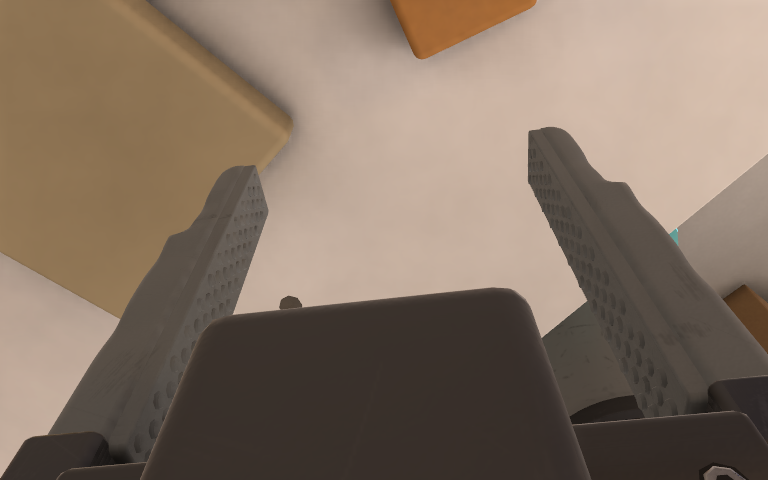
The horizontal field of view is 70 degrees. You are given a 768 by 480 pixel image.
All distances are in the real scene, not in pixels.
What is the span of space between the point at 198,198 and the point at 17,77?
9.2cm

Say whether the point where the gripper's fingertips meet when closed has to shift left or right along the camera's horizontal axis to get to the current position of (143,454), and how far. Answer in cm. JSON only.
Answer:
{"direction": "left", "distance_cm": 4.1}

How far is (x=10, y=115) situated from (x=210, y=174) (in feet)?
0.302

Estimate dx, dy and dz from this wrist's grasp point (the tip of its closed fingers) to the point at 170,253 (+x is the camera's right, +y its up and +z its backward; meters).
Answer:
(-0.052, -0.024, 0.041)

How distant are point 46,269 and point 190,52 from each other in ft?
0.496

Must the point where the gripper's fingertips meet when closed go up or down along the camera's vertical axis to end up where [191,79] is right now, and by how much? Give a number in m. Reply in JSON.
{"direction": "up", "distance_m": 0.051}

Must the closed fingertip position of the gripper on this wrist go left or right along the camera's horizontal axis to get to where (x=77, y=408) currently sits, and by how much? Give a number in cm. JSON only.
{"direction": "left", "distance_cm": 5.2}

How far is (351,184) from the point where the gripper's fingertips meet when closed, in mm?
135

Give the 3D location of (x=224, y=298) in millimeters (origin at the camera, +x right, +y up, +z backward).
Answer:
(-37, -14, -128)

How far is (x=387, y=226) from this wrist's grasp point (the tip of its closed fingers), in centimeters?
14.8

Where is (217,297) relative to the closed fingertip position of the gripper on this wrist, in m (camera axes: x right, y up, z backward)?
(-0.040, -0.033, 0.045)

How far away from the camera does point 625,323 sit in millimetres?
97

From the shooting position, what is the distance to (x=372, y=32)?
25.7 cm

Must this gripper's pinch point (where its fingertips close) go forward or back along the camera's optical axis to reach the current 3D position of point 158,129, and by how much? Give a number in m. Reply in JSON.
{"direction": "forward", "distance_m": 0.089}

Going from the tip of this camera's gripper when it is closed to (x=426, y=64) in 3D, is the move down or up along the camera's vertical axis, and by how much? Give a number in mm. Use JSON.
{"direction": "up", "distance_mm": 64}

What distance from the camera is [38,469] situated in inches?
3.00

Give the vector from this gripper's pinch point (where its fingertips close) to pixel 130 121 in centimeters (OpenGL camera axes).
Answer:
(-12.0, 3.4, -8.7)

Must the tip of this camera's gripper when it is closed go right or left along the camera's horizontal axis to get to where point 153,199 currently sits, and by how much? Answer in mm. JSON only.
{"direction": "left", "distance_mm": 119}

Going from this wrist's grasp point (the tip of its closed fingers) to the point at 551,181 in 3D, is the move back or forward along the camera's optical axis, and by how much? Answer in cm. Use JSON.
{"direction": "back", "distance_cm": 2.8}

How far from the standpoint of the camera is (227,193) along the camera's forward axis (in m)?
0.150
